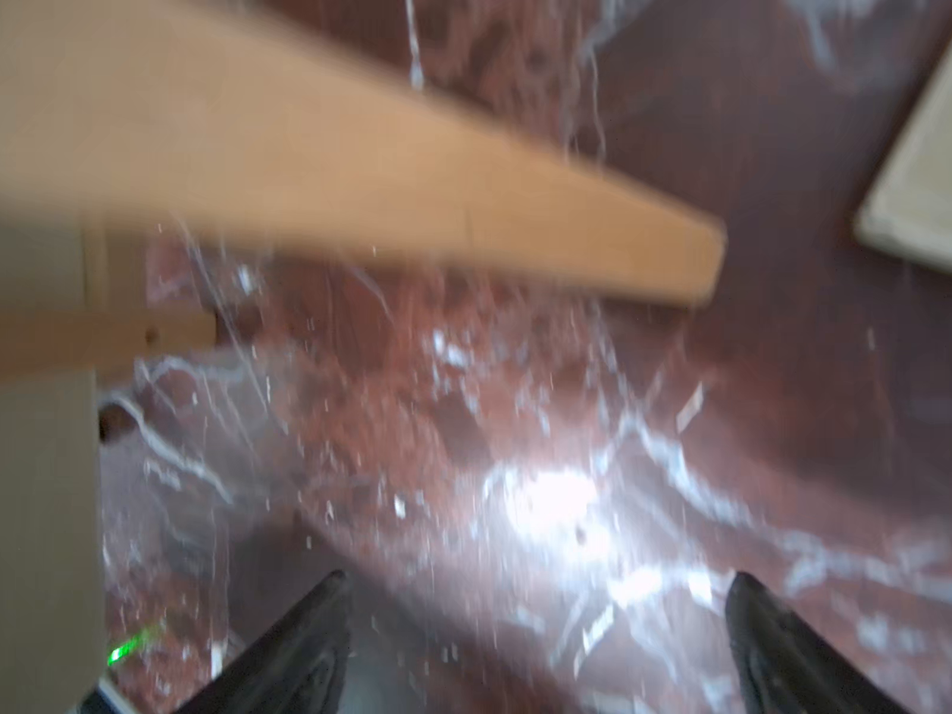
Q: Is the easel leg seen at <472, 205> right of the gripper or left of it?
A. right
B. left
A: B
Q: Estimate the camera's range to the easel leg seen at <472, 205>.
A. 224mm
B. 31mm
C. 116mm
D. 60mm
A: D
